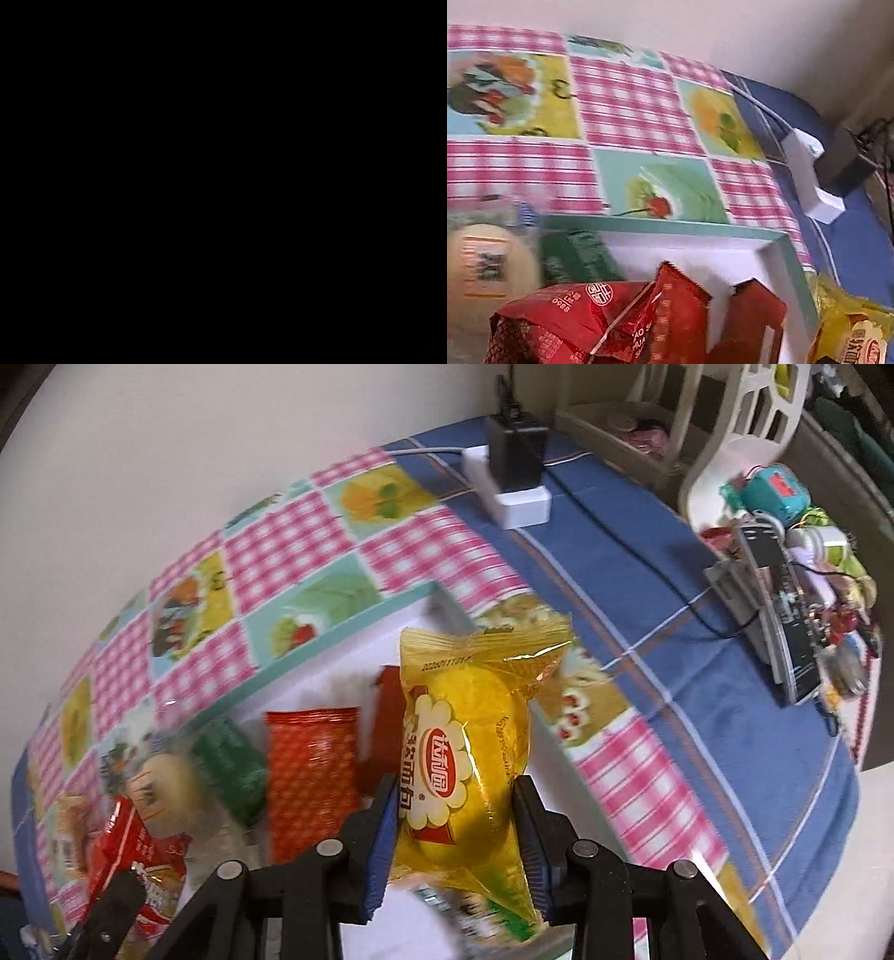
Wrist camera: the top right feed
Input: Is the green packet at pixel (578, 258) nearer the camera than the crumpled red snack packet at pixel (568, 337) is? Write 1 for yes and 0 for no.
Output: 0
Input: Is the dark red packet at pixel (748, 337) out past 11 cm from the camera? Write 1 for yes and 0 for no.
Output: 1
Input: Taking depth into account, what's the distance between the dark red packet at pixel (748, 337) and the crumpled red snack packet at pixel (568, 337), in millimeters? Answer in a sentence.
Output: As the crow flies, the dark red packet at pixel (748, 337) to the crumpled red snack packet at pixel (568, 337) is 178 mm.
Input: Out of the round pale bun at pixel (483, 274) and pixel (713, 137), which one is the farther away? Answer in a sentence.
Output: Comparing the round pale bun at pixel (483, 274) with pixel (713, 137), the object at greater depth is pixel (713, 137).
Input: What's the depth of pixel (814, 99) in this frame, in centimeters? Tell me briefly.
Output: The camera is separated from pixel (814, 99) by 65.7 cm.
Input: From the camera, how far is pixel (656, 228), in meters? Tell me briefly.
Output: Looking through the camera, pixel (656, 228) is about 0.269 m away.
